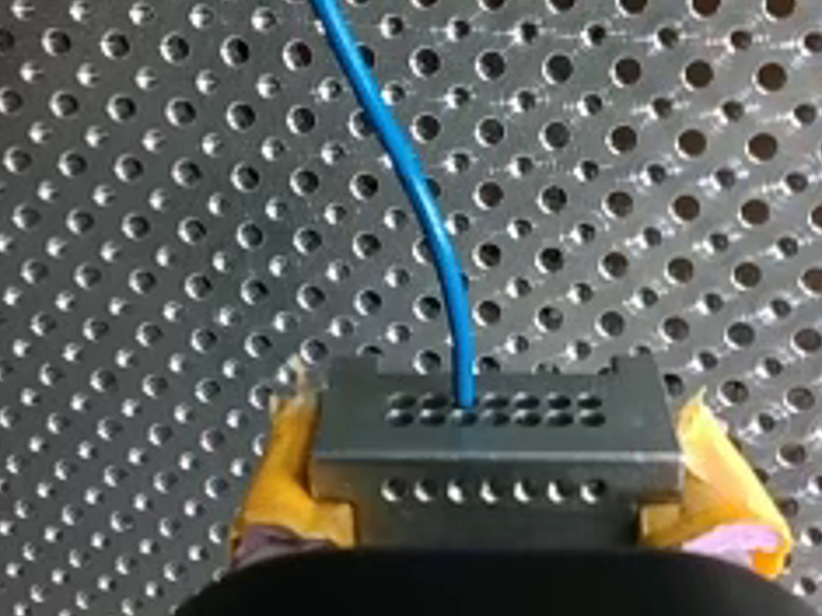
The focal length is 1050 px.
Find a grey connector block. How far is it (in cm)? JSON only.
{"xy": [529, 470], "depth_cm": 12.6}
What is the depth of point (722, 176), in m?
0.314
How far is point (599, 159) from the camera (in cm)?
31.6
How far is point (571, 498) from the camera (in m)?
0.128
